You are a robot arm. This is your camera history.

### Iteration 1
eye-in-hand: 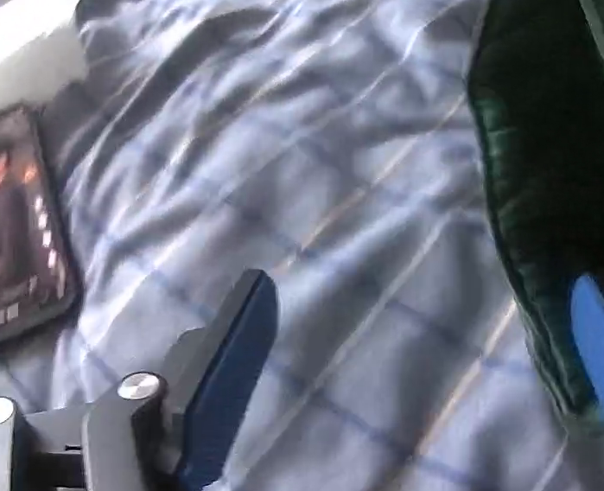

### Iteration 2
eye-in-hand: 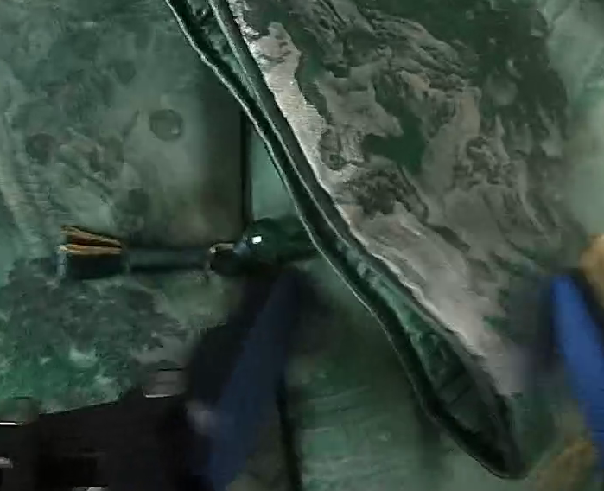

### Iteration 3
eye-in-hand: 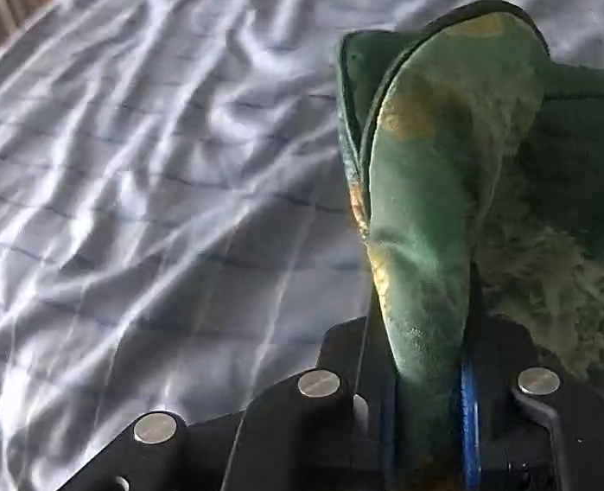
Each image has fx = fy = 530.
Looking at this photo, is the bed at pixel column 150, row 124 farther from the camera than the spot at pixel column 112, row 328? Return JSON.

{"answer": true}

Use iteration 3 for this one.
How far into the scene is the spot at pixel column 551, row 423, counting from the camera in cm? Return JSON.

{"answer_cm": 6.5}

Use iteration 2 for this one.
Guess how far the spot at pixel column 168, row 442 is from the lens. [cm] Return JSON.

{"answer_cm": 7.5}

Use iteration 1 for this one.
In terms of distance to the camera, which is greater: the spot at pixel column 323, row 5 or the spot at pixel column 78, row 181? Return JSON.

{"answer": "spot at pixel column 323, row 5"}

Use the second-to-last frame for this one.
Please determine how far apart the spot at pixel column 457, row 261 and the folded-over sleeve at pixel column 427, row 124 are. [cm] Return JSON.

{"answer_cm": 3.0}

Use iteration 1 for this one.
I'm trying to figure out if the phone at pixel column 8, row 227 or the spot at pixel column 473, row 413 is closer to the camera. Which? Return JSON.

{"answer": "spot at pixel column 473, row 413"}

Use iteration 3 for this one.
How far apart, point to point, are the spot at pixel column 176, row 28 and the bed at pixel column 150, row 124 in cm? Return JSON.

{"answer_cm": 21.9}

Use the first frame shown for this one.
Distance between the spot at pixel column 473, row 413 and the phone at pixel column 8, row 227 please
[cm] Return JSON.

{"answer_cm": 27.5}

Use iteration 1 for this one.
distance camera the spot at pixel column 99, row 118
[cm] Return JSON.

{"answer_cm": 33.3}

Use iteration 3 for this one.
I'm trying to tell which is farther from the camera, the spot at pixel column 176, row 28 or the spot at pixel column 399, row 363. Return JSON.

{"answer": "spot at pixel column 176, row 28"}

